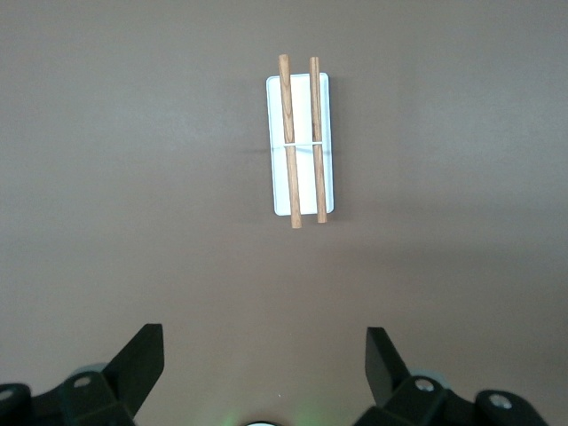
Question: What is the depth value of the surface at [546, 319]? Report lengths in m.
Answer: approximately 0.646 metres

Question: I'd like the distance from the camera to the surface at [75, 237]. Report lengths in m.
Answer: approximately 0.652 metres

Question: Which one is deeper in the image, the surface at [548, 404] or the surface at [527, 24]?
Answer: the surface at [548, 404]

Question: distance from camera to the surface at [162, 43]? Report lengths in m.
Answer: approximately 0.589 metres

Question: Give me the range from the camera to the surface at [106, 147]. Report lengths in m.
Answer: approximately 0.622 metres

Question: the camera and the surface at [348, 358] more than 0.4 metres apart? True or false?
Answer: true

